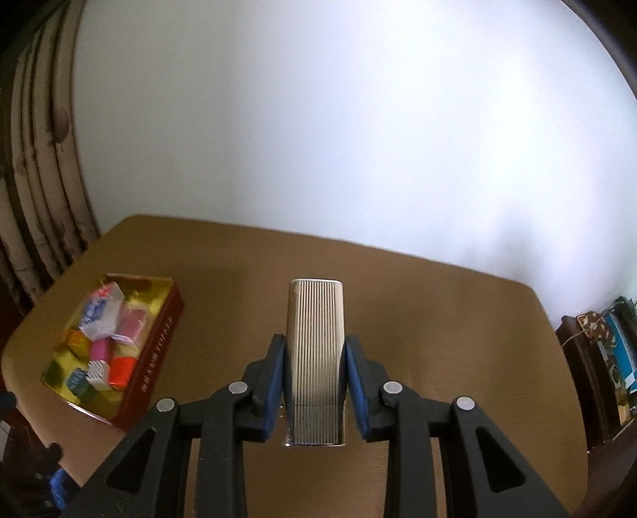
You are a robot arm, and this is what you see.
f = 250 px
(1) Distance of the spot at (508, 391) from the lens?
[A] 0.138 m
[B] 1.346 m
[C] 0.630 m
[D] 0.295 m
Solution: [D]
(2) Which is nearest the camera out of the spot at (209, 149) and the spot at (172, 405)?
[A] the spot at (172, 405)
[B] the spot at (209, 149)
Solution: [A]
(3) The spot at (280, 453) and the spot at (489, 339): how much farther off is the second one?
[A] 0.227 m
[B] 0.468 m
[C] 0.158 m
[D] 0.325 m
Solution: [C]
